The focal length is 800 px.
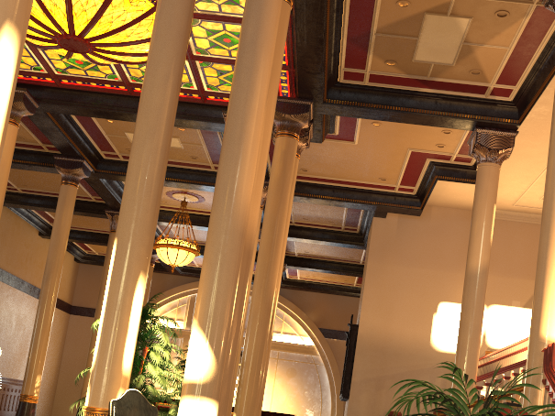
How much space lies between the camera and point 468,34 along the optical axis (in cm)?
1056

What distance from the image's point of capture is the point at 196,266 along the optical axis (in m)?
28.6

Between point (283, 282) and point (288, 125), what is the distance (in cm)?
1644

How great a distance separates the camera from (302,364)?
28.3 m

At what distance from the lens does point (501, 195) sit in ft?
55.2

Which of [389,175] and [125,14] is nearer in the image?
[125,14]

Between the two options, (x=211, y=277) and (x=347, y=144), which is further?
(x=347, y=144)

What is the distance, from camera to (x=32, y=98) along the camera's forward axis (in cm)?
1391

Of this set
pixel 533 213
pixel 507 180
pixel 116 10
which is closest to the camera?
pixel 116 10

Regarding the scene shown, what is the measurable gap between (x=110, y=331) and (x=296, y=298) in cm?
2233

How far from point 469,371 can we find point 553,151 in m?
4.61

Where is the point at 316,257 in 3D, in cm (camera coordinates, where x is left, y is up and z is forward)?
(-122, -152, 2445)

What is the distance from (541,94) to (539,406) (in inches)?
372

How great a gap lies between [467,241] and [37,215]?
1297 cm

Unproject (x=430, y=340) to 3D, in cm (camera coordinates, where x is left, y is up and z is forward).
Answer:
(-344, -292, 1734)

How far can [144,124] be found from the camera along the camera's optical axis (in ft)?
24.4

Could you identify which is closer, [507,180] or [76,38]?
[76,38]

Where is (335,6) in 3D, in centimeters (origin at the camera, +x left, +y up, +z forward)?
(-69, 245, 1025)

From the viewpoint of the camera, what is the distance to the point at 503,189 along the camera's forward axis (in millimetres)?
16437

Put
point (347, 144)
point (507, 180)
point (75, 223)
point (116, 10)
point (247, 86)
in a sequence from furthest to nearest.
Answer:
point (75, 223) → point (507, 180) → point (347, 144) → point (116, 10) → point (247, 86)

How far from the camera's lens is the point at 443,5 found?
393 inches

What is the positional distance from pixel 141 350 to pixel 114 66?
6340 mm

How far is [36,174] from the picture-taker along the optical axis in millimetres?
19774
